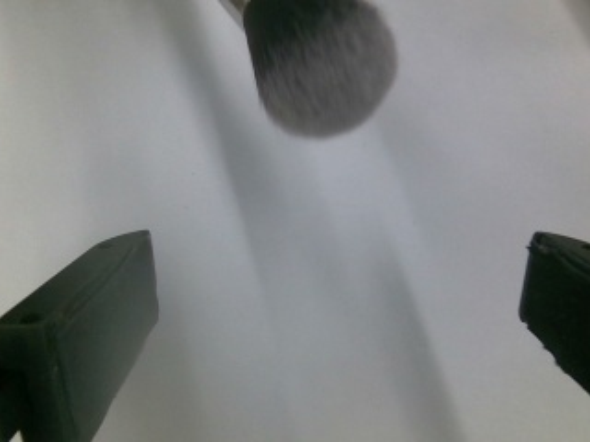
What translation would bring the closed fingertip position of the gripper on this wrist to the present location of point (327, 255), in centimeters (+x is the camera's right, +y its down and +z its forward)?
(0.3, 0.8, 5.4)

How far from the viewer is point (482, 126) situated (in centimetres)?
17.5

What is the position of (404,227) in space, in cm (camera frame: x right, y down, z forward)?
(4.6, 0.3, 16.6)

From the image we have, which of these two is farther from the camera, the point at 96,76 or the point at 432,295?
the point at 96,76

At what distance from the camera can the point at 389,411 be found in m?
0.15

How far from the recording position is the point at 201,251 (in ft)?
0.56

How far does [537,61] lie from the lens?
18.1 centimetres

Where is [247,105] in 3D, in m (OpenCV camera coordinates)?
(-0.021, -0.053, 0.185)

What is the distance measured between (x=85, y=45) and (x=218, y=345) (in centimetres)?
16.0

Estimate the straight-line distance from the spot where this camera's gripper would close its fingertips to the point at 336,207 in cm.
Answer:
6.0

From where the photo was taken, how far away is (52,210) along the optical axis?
0.18 metres

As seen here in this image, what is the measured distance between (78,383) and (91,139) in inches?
5.94

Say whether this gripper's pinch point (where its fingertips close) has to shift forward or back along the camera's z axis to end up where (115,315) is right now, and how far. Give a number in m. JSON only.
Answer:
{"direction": "back", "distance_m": 0.039}

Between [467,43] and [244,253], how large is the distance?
142 mm

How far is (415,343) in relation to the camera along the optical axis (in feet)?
0.51

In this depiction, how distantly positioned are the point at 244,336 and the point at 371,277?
0.184 ft

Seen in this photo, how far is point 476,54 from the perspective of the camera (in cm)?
18.4

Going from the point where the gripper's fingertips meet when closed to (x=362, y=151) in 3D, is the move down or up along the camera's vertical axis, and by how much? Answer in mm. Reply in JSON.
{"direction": "up", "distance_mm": 37}

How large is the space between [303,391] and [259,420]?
0.065 feet

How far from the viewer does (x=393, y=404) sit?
0.493ft

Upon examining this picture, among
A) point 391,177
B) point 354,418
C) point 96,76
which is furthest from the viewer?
point 96,76

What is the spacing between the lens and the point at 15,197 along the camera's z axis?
18.0 cm

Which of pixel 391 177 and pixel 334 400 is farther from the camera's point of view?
pixel 391 177

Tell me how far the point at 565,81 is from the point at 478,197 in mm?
71

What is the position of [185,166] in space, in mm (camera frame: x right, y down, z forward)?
(-49, -24, 179)

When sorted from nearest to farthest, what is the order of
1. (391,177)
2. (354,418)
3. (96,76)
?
(354,418)
(391,177)
(96,76)
